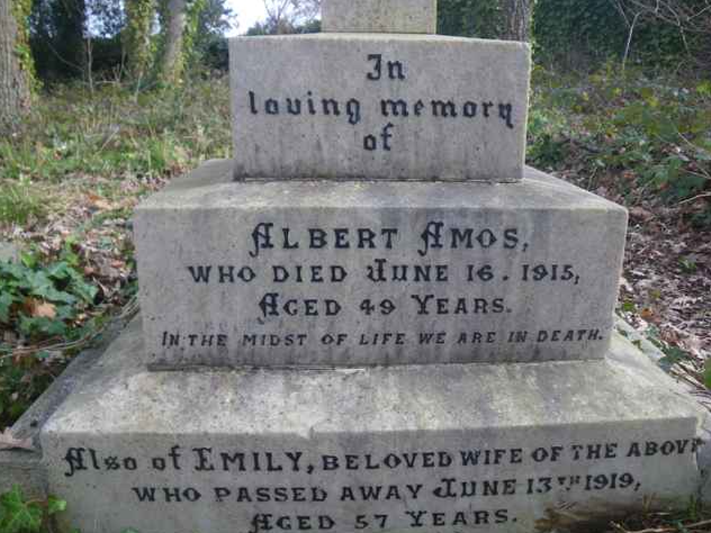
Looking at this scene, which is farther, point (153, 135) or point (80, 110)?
point (80, 110)

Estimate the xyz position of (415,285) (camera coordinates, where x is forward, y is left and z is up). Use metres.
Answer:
(2.08, -0.21, -0.06)

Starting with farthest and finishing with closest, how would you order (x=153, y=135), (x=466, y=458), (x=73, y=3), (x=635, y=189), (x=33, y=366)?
(x=73, y=3), (x=153, y=135), (x=635, y=189), (x=33, y=366), (x=466, y=458)

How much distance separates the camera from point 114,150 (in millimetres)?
6978

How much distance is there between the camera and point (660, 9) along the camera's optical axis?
10222 millimetres

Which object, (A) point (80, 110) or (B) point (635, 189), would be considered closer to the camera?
(B) point (635, 189)

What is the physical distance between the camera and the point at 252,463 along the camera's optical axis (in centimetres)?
192

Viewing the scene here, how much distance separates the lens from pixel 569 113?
9801mm

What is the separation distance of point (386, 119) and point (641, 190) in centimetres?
403

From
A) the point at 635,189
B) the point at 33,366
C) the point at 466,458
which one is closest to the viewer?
the point at 466,458

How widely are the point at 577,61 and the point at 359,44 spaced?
14164mm

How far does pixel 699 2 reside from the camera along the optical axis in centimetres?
1088

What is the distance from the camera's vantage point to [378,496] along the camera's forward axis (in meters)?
1.99

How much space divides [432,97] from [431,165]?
0.24 meters

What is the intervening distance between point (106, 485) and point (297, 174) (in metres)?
1.22

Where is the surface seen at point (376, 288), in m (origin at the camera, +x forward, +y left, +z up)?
(2.08, -0.07, -0.08)

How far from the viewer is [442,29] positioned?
17.8 m

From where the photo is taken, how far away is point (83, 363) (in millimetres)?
2444

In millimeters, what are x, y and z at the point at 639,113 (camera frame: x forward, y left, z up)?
(6724, -3194, 1726)

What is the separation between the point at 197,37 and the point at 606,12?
10.3 metres

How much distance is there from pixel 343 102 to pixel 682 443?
5.38ft

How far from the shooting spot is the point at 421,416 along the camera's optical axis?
1.95 meters

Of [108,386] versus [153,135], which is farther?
[153,135]
